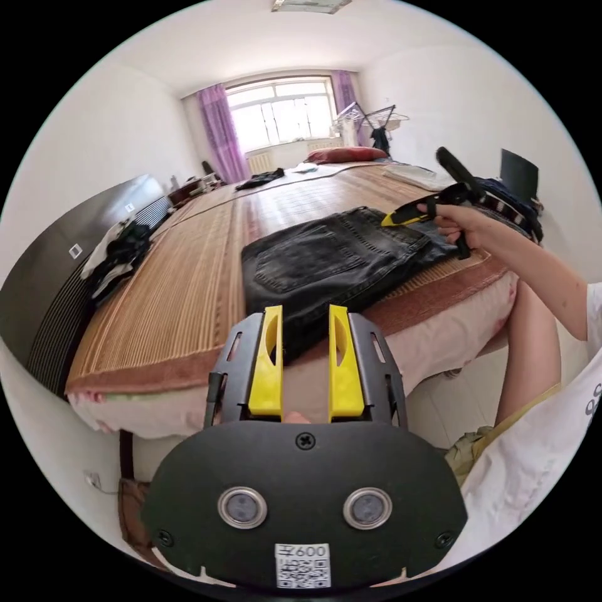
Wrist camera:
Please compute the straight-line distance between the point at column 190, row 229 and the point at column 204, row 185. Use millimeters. approx 2619 mm
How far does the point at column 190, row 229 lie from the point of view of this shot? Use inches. That's 47.2 in.
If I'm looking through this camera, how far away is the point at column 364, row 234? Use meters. Looks like 0.585 m.
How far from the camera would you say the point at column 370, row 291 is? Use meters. Roughly 0.442 m from the viewpoint.
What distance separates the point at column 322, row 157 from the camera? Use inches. Somewhere near 80.0 in.
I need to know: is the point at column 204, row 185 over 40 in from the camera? yes
